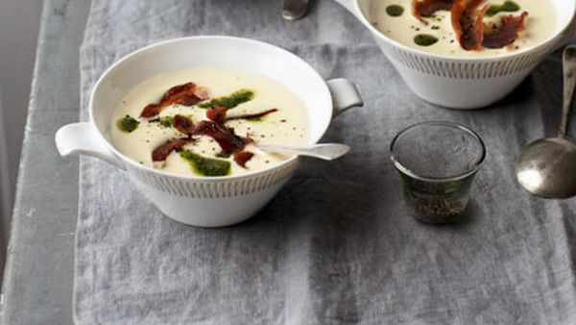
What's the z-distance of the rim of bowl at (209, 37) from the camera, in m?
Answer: 1.219 m.
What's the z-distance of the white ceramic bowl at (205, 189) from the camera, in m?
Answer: 1.103 m.
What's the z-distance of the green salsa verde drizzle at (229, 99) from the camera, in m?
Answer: 1.185 m.
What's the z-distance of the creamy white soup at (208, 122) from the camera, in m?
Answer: 1.156 m.
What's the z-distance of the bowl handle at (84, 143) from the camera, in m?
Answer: 1.127 m.
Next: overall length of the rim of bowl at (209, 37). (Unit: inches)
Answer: 6.3 in.
